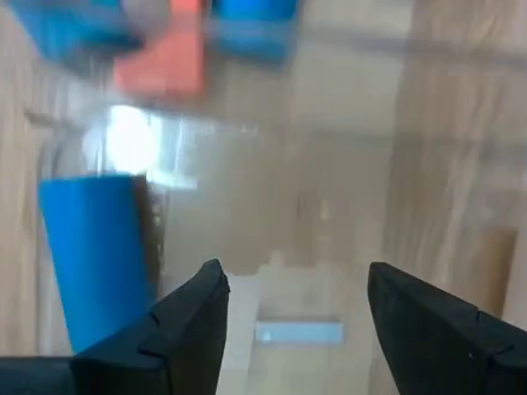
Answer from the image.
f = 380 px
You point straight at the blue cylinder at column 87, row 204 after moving 7 cm to the left and 1 cm up.
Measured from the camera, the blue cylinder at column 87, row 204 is 13 cm away.
